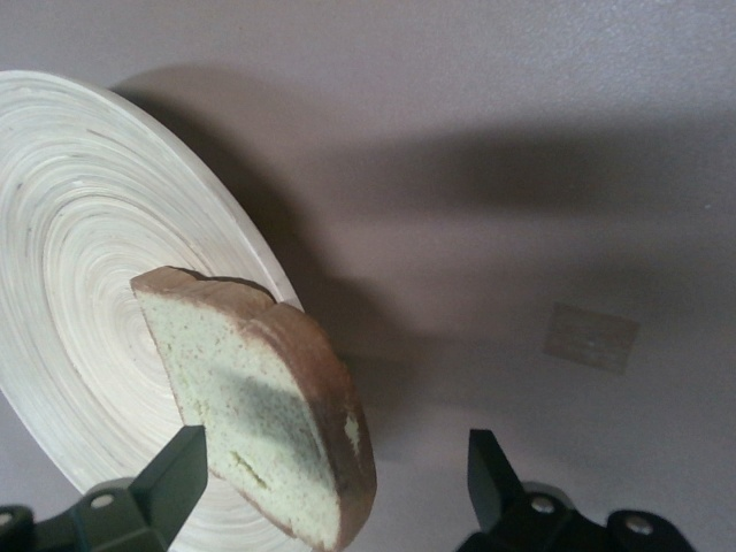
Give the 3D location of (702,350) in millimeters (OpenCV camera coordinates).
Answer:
(113, 25, 151)

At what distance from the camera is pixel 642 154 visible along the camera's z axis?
139 millimetres

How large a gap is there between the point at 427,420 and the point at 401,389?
1.9 cm

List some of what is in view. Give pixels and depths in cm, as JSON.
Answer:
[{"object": "plate", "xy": [81, 230], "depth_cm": 25.4}, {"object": "bread", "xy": [254, 392], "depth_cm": 16.9}]

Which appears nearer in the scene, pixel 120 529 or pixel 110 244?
pixel 120 529

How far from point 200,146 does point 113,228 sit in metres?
0.072

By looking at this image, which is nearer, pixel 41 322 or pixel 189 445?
pixel 189 445

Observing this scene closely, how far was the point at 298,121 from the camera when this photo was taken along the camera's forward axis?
0.618 feet

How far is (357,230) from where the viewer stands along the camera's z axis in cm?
19.4

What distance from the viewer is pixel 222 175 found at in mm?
217

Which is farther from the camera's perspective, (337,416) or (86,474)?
(86,474)

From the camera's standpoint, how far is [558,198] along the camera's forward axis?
0.507 feet

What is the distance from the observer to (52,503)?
1.566 feet

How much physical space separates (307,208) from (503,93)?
0.311 ft

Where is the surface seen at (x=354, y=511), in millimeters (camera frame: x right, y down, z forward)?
(-6, 84, 159)

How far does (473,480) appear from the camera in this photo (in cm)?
14.1

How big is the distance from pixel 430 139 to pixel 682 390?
12.9cm

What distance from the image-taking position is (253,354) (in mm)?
159
